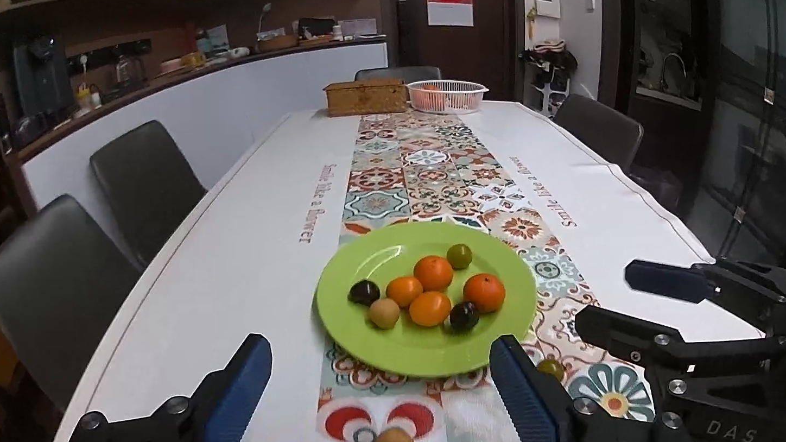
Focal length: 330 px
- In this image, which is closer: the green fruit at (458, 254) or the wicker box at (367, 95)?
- the green fruit
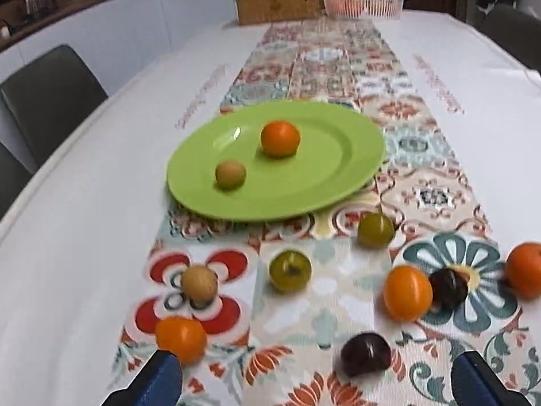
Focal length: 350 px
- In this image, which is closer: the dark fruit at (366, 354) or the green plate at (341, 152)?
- the dark fruit
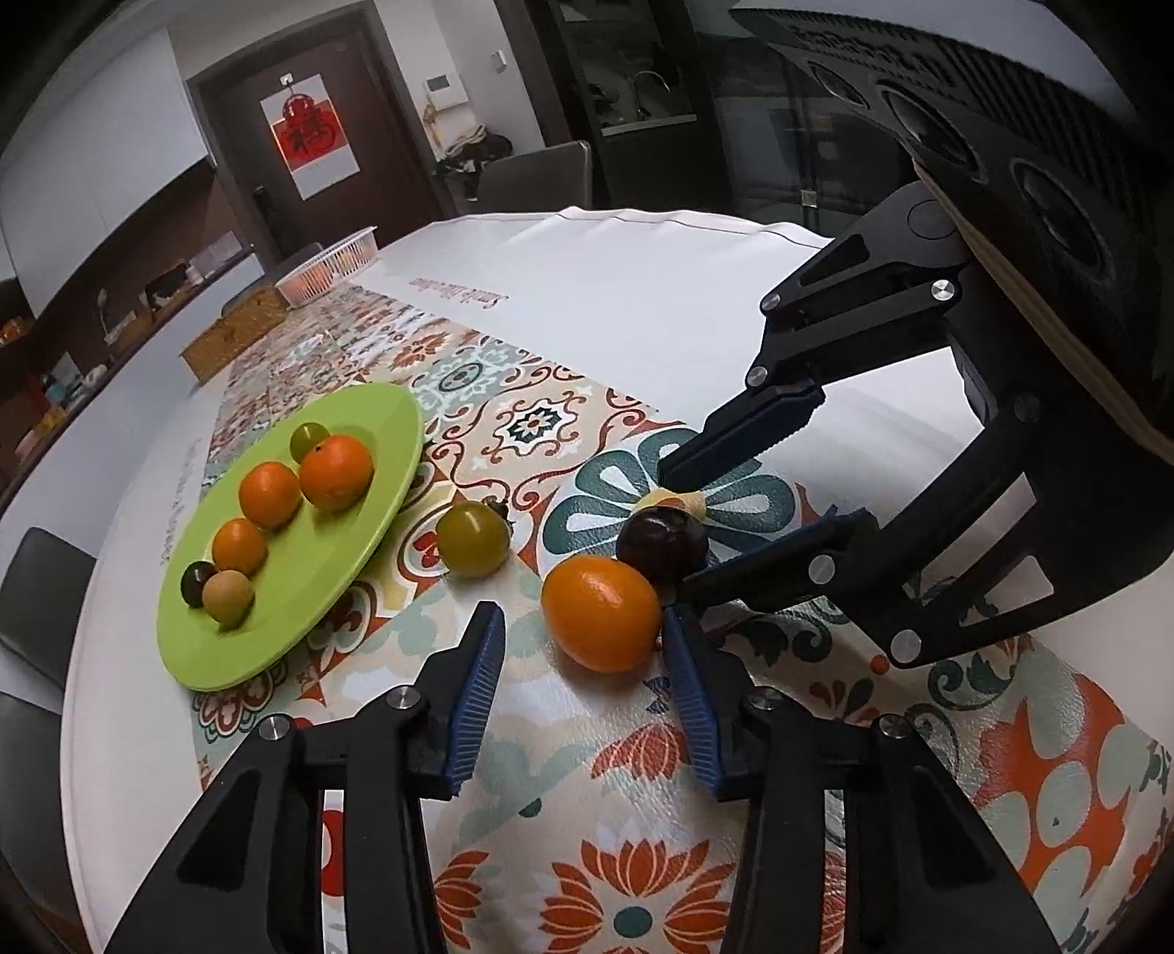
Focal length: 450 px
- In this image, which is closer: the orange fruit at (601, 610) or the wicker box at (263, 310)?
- the orange fruit
